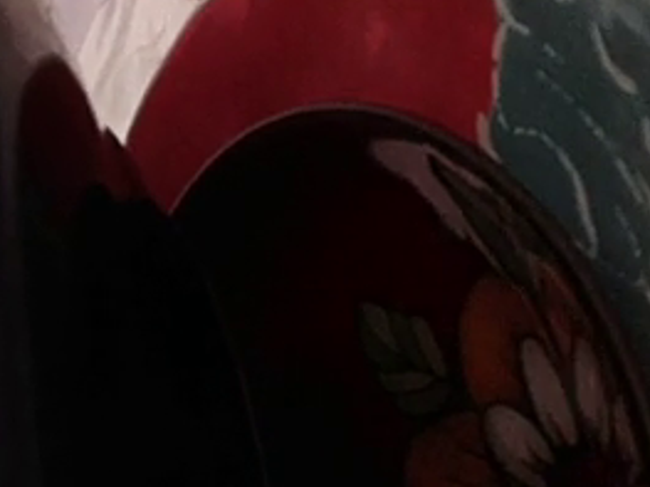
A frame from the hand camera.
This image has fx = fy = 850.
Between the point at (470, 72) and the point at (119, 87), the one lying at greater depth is the point at (119, 87).
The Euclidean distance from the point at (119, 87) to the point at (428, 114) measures 0.215 metres.
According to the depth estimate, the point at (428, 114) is 0.139 metres from the camera.
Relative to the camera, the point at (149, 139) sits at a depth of 0.195 metres.
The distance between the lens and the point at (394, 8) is 0.137 metres.
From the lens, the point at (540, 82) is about 0.116 metres away.
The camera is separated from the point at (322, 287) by 0.151 metres.
